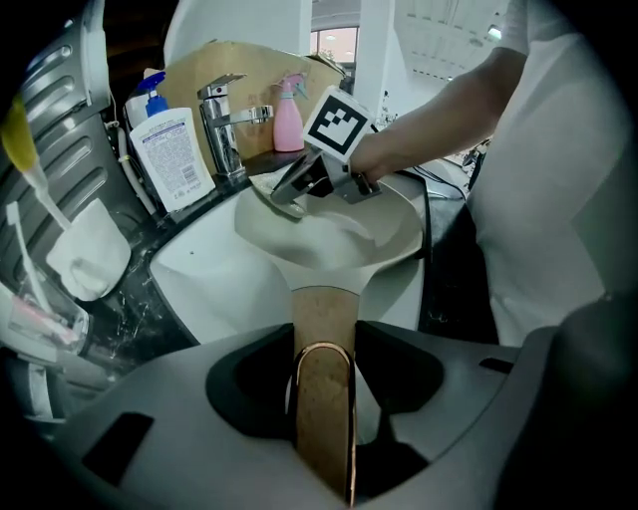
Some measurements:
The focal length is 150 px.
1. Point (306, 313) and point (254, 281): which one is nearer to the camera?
Point (306, 313)
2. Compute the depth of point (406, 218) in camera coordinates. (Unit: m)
About 0.236 metres
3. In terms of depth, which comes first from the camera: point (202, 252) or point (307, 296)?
Point (307, 296)
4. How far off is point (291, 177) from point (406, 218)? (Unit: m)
About 0.199 metres
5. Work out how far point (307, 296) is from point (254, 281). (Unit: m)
About 0.118 metres
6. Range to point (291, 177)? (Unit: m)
About 0.210 metres
